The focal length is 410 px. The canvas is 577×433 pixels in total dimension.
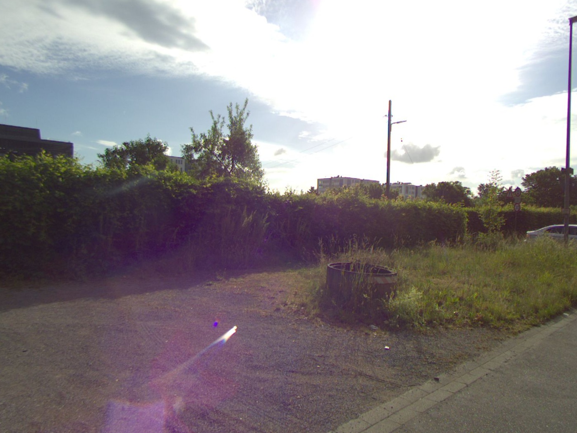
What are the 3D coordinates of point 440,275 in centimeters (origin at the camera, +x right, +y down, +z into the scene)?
(353, 132, 973)

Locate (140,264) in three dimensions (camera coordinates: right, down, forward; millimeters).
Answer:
(-3232, 1006, 8781)

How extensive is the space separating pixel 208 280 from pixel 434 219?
13.7 metres

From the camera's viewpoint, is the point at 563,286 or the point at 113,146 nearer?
the point at 563,286

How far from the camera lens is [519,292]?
7984mm

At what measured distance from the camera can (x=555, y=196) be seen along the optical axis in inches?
2549

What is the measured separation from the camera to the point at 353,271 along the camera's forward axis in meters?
7.54

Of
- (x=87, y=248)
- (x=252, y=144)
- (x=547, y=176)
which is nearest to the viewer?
(x=87, y=248)

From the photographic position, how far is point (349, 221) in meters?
14.3

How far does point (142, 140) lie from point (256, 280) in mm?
14476

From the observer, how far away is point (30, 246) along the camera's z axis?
8.15 meters

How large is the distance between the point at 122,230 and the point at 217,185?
287cm

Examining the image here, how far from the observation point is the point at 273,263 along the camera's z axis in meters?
10.1

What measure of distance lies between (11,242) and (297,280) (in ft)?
17.6

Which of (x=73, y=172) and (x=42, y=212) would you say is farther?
(x=73, y=172)

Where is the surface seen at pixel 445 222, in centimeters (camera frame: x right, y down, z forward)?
(720, 26, 1921)

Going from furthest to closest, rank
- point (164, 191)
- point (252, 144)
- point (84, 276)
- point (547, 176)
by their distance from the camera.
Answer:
point (547, 176)
point (252, 144)
point (164, 191)
point (84, 276)

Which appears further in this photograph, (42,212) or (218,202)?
(218,202)

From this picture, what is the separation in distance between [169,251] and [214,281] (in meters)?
2.30

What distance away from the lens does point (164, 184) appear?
9.45 meters

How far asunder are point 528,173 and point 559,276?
2659 inches

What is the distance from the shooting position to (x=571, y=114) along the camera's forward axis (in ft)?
47.2

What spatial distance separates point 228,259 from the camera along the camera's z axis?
968cm
